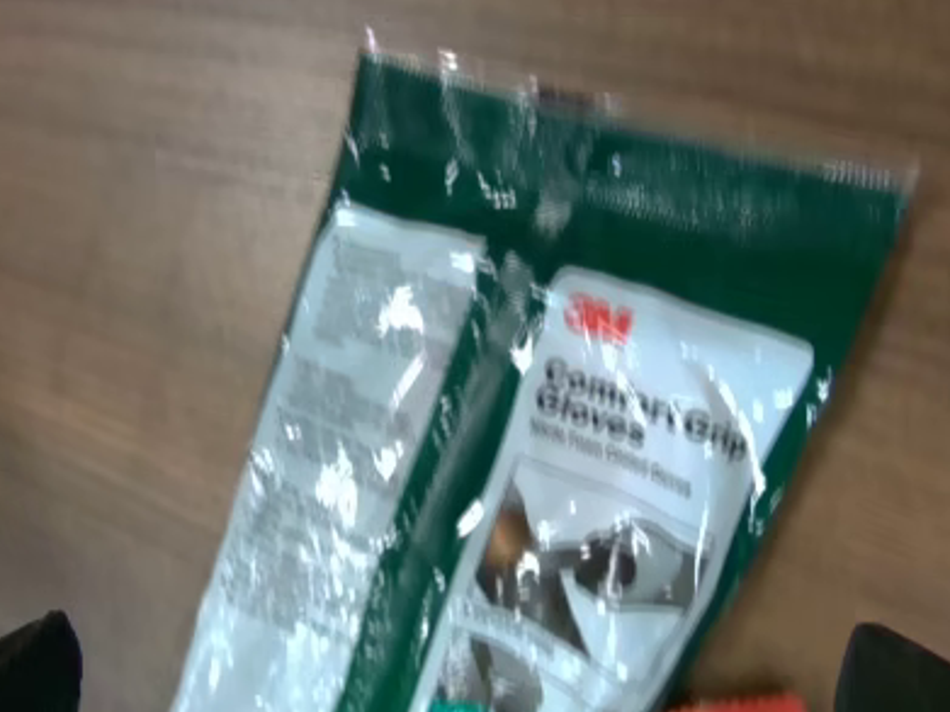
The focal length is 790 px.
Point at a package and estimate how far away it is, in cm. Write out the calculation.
Location: (589, 280)
Opposite edges: (260, 414), (752, 559)
Size in pixels = √((752 - 260)² + (559 - 414)²) = 513 px
True size ≈ 13.5 cm
Depth = focal length · true size / size in pixels = 790 · 13.5 / 513 = 20.8 cm
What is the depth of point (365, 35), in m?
0.229
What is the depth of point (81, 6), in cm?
26.7
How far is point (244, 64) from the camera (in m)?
0.243
